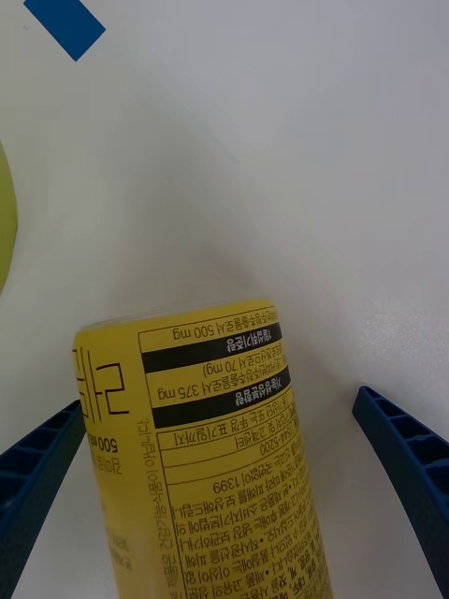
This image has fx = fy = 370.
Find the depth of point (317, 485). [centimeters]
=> 14.3 centimeters
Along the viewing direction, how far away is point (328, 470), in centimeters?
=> 14.3 centimeters
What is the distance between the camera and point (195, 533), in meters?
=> 0.085 meters
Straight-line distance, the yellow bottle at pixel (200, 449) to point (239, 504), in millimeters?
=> 17 millimeters
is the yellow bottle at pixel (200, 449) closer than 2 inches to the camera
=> no
